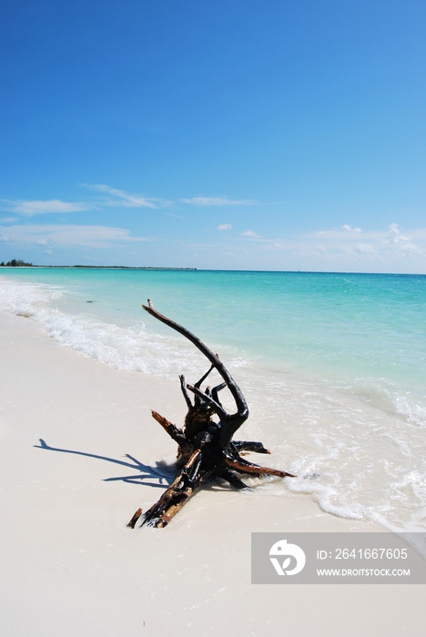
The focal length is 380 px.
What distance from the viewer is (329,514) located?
3.14m

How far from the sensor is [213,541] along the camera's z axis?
2.63 metres

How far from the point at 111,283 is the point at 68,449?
41419 mm

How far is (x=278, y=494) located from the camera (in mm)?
3400

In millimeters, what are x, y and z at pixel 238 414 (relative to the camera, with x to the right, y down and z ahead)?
(225, 834, 3258)

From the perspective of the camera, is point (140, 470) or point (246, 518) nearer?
point (246, 518)

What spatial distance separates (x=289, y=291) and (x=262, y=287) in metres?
8.49

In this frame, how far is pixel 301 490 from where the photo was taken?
11.4 ft

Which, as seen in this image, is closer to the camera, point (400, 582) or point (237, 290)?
point (400, 582)

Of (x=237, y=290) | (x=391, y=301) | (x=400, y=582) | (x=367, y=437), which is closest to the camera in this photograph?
(x=400, y=582)

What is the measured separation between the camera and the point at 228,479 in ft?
11.3

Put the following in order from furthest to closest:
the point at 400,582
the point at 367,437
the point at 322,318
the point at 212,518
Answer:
the point at 322,318
the point at 367,437
the point at 212,518
the point at 400,582

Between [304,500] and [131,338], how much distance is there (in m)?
8.16

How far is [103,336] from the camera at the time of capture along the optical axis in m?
10.9

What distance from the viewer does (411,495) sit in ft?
11.7

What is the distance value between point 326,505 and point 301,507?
221 mm

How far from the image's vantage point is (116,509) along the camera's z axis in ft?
9.68

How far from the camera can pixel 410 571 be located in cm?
252

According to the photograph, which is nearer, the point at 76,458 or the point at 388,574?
the point at 388,574

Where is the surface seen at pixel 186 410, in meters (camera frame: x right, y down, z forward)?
(-0.40, 1.37, 5.56)

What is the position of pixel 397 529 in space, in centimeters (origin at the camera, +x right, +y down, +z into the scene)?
(148, 169, 301)

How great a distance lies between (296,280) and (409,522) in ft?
223

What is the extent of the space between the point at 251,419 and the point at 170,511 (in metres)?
2.71
